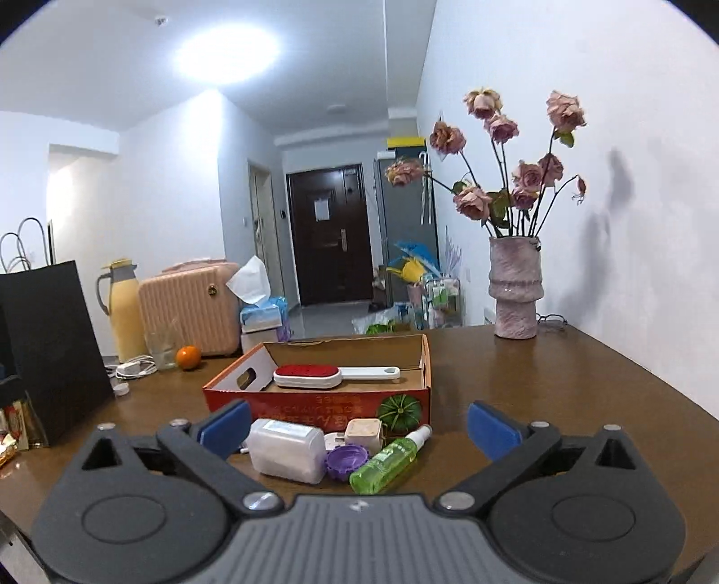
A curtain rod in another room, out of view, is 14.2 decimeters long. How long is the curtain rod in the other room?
14.2 decimeters
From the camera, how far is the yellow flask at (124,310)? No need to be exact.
Roughly 790 millimetres
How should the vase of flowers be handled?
Hold the vase gently around its body and keep it upright so it doesn't tip or damage the flowers.
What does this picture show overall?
A two-fingered gripper faces a brown table holding assorted household items, with a hallway and a dark door in the background.
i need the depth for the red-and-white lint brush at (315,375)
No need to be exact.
Roughly 579 millimetres
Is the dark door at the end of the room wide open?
No, it's closed.
